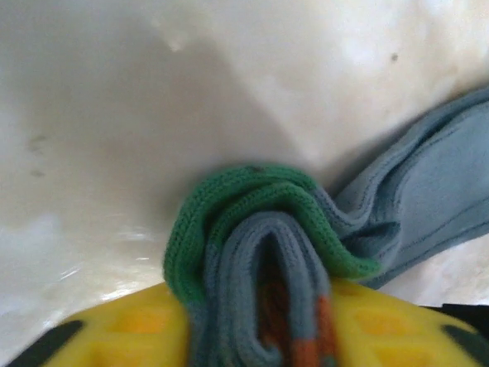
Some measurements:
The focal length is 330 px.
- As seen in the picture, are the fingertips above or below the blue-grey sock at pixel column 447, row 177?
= below
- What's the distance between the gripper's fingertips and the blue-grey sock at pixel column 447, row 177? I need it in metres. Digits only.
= 0.07
